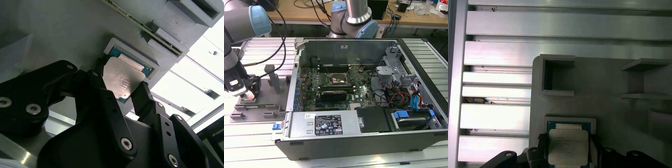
[request] Less than 30 cm between the lens and the cpu at (123, 79)?
[reply] Yes
[request] Less than 20 cm between the lens and the point at (164, 154)?
[reply] Yes
[request] Less than 7 cm between the lens and the point at (30, 38)?
[reply] No
[request] Less than 20 cm between the lens and the point at (194, 8)?
[reply] Yes
[request] Less than 7.5 cm between the lens and the point at (57, 9)?
[reply] No
[request] Less than 30 cm between the lens and the point at (43, 9)?
[reply] Yes
[request] How far off is the point at (59, 50) from whoever took this picture, in centimetres? Tell me briefly.
[reply] Around 14.5 cm.
